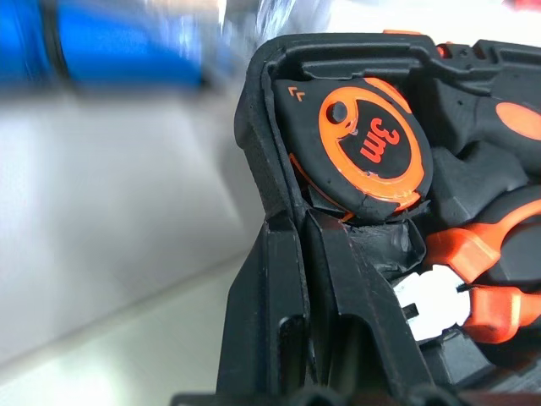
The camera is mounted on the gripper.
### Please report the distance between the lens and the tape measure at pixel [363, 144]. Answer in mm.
112 mm

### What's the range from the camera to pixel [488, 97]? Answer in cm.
14.8 cm

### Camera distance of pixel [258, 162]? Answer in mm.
100 mm

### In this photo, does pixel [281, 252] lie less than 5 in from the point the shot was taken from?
yes

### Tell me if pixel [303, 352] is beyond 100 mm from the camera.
no

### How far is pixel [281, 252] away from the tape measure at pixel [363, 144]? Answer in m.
0.059 m

